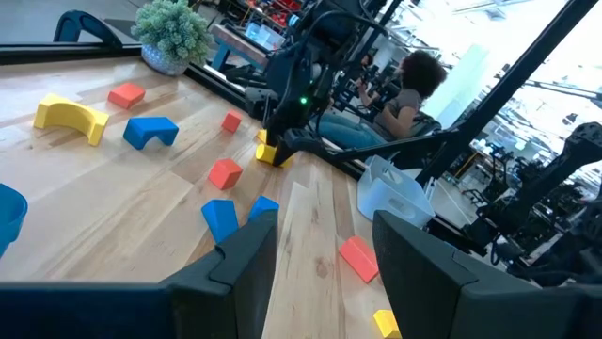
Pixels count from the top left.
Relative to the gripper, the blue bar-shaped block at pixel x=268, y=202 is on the left.
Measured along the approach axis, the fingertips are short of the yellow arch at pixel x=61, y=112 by 242 mm.
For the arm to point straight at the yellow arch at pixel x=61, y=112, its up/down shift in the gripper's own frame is 3 mm up.
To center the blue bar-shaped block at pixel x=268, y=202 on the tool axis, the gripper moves 57 mm left and 120 mm down.
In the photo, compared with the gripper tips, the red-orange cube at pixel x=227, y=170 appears higher.
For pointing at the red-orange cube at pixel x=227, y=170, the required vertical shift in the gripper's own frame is down.
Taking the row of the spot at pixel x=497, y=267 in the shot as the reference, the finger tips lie above it.
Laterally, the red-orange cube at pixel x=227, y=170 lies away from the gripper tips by 114 mm left.
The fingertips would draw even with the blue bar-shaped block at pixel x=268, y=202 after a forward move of 269 mm.
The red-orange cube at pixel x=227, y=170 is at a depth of 414 mm.
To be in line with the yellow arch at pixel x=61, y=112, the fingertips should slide 281 mm left.
